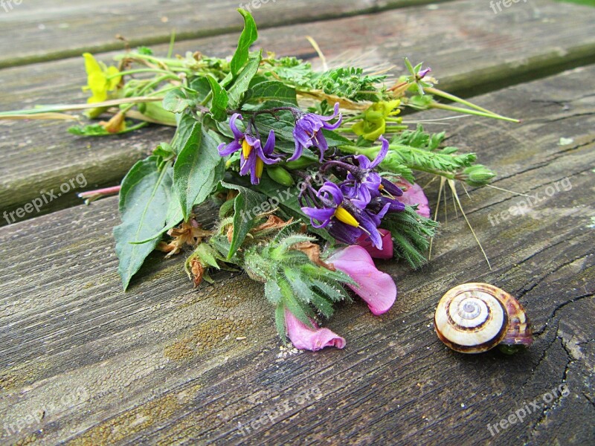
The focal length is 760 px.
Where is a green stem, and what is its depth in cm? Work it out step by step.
Location: (471, 111)
Edges: (430, 104), (520, 121)
Apparent span = sqrt((520 - 430)^2 + (121 - 104)^2) = 92 px
Real span: about 2.3 cm
Depth = focal length * real span / apparent span = 760 * 2.3 / 92 = 19.0 cm
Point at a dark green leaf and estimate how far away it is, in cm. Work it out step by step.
Location: (140, 213)
Edges: (124, 289), (155, 157)
Apparent span = sqrt((155 - 124)^2 + (289 - 157)^2) = 136 px
Real span: about 3.2 cm
Depth = focal length * real span / apparent span = 760 * 3.2 / 136 = 17.9 cm
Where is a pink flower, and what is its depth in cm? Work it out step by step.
Location: (366, 278)
Edges: (341, 249), (390, 306)
Apparent span = sqrt((390 - 341)^2 + (306 - 249)^2) = 75 px
Real span: about 1.6 cm
Depth = focal length * real span / apparent span = 760 * 1.6 / 75 = 16.2 cm
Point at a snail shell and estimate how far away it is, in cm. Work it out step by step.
Location: (480, 319)
Edges: (434, 314), (529, 325)
Apparent span = sqrt((529 - 434)^2 + (325 - 314)^2) = 96 px
Real span: about 1.9 cm
Depth = focal length * real span / apparent span = 760 * 1.9 / 96 = 15.0 cm
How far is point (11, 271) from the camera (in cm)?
17.5
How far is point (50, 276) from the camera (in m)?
0.173
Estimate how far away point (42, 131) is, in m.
0.225
